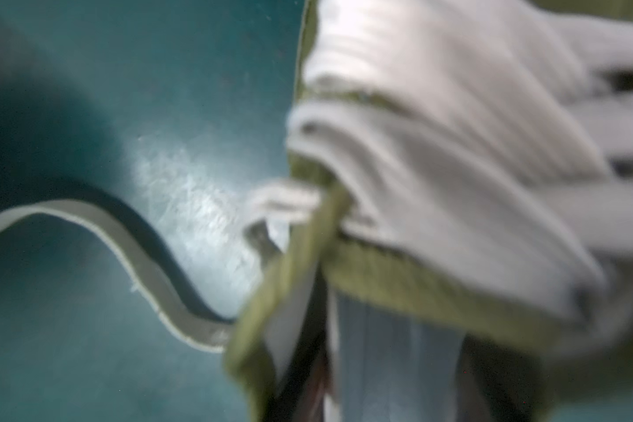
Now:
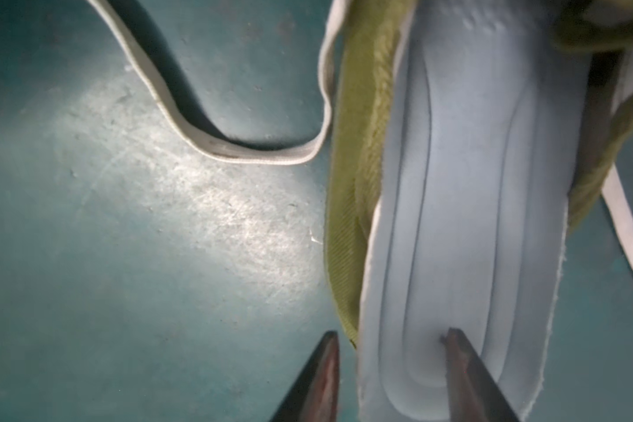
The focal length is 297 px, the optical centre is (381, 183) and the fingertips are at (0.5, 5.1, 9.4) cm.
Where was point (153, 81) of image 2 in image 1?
[155, 292]
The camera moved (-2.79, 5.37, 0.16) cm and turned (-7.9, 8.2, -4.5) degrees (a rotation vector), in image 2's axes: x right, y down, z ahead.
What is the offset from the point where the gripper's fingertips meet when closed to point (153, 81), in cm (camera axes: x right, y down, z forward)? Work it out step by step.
Match in image 1: (155, 292)
Lens distortion: small, but non-square pixels can throw off triangulation
Estimated depth ≈ 11.7 cm
Right of the camera ≈ -9.0 cm
Down from the camera ≈ -3.8 cm
Offset = (right, down, depth) − fingertips = (-9.0, -3.8, 11.7) − (0.5, 5.1, 9.4) = (-9.5, -8.9, 2.3) cm
Would the fingertips close on that exact spot? no
